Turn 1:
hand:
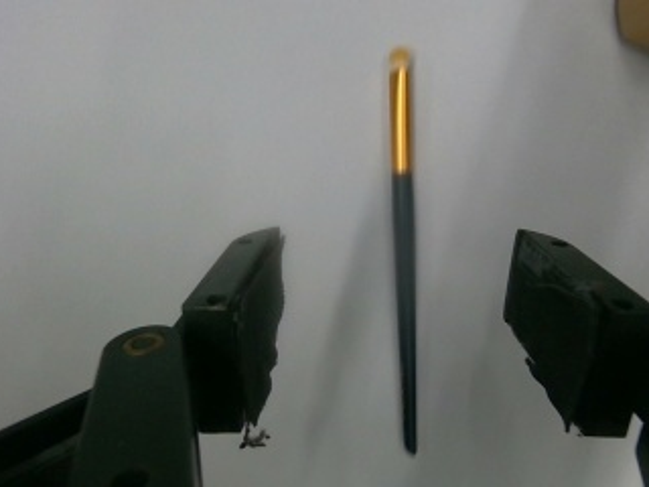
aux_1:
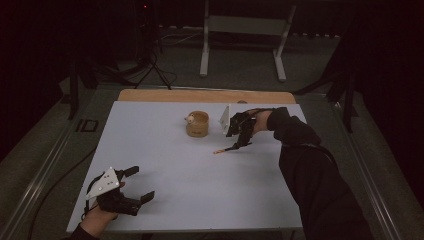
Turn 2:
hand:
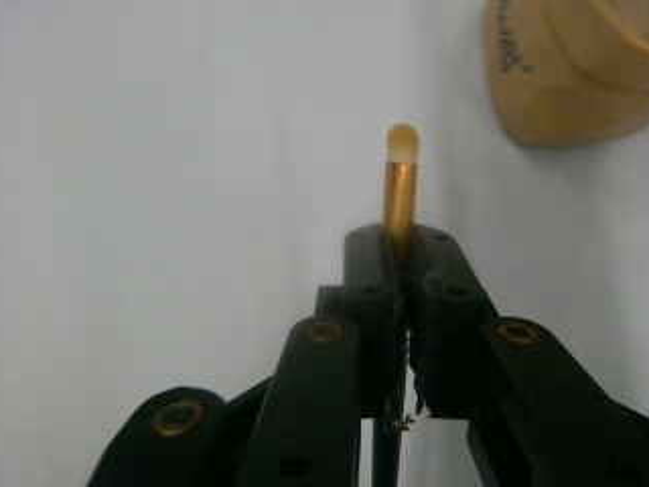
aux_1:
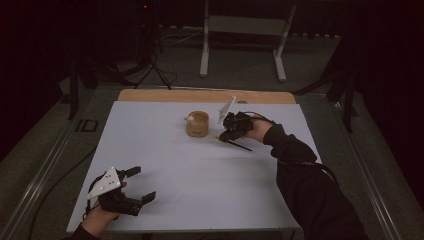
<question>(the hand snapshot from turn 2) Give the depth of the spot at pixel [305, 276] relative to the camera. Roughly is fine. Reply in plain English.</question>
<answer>The distance between the lens and the spot at pixel [305, 276] is 0.18 m.</answer>
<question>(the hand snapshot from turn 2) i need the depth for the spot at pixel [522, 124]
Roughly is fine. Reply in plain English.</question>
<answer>Measured from the camera, the spot at pixel [522, 124] is 0.17 m away.</answer>
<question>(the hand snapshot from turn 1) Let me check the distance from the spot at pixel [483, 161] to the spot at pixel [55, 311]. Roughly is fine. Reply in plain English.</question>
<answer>The real-world distance between the spot at pixel [483, 161] and the spot at pixel [55, 311] is approximately 0.17 m.</answer>
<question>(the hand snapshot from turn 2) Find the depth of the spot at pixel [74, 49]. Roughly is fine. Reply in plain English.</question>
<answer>The z-distance from the camera to the spot at pixel [74, 49] is 0.20 m.</answer>
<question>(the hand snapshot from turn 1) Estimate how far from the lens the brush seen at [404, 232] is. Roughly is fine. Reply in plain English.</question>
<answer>The brush seen at [404, 232] lies at roughly 0.16 m from the camera.</answer>
